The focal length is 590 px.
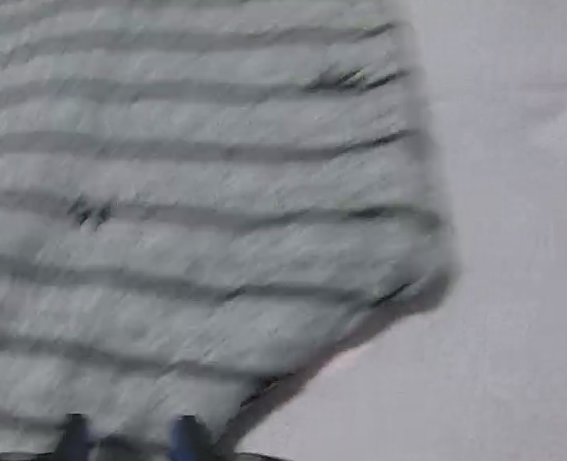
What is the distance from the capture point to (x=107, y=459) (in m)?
0.165

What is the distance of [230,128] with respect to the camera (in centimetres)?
22.5

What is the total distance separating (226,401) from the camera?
180mm

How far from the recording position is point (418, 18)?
25.0 centimetres

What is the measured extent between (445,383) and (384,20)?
153mm

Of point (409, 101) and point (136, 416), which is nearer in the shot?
point (136, 416)

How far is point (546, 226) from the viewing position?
0.203 meters

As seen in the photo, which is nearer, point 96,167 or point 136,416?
point 136,416

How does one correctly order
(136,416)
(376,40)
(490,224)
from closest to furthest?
(136,416)
(490,224)
(376,40)

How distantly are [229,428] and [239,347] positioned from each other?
0.027 metres

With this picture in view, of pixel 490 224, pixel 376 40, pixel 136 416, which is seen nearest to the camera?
pixel 136 416

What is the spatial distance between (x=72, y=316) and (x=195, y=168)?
0.069 m

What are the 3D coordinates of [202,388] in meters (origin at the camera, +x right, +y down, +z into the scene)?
(-0.024, 0.049, 0.180)

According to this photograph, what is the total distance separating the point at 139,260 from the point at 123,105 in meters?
0.073

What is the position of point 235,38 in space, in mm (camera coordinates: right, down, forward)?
(-17, -81, 245)

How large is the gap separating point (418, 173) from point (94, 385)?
5.32 inches

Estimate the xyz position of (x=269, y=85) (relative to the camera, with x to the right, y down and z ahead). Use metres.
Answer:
(-0.004, -0.057, 0.232)

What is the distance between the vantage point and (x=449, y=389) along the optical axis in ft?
0.603

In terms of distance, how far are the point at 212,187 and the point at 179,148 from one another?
0.078ft

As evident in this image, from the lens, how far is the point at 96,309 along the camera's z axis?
0.638 ft

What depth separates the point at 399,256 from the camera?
19.6cm

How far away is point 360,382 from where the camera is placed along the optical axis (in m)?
0.188

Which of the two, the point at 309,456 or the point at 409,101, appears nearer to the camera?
the point at 309,456
